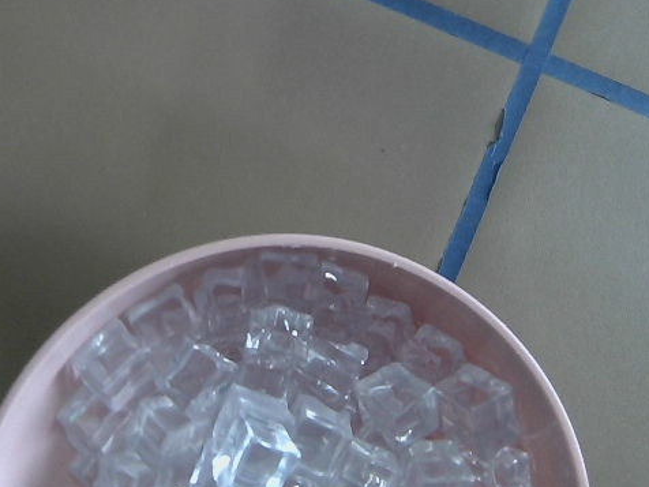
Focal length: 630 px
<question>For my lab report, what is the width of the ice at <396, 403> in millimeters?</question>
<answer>30 millimetres</answer>
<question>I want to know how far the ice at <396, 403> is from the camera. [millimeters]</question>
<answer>239 millimetres</answer>
